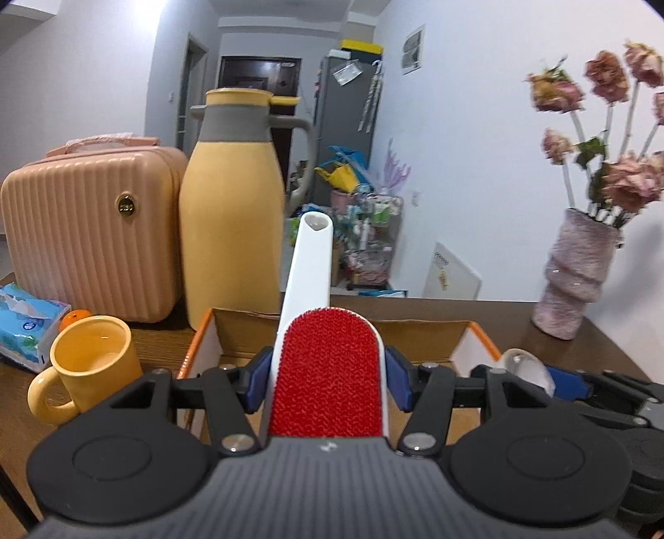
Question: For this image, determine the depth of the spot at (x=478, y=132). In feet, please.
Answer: 3.6

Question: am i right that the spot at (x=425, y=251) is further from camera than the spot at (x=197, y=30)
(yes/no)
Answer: No.

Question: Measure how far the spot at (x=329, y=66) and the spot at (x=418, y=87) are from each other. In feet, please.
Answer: 3.7

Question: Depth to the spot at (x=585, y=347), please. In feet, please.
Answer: 1.5

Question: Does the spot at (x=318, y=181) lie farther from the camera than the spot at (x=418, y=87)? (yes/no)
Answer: Yes.

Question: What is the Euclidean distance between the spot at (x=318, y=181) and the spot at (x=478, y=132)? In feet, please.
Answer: 6.3

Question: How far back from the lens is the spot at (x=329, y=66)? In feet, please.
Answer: 7.7

